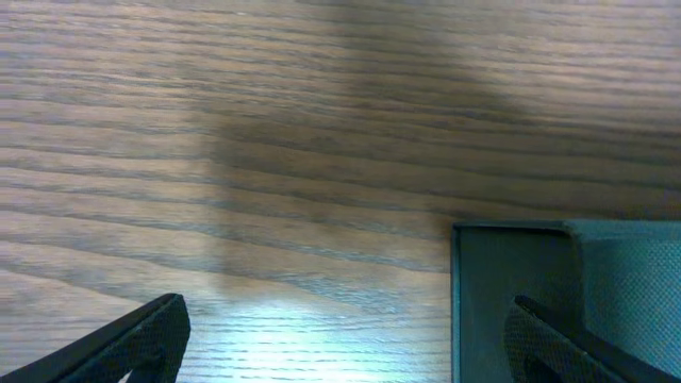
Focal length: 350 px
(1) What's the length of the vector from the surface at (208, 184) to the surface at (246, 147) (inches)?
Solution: 0.9 in.
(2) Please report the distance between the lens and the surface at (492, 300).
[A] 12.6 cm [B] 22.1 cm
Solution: A
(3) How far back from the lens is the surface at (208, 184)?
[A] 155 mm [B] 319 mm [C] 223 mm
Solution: A
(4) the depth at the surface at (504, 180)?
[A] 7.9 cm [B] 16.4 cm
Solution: B
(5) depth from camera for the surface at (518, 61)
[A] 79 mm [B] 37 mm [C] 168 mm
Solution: C
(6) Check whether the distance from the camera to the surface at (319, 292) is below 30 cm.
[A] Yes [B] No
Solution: A
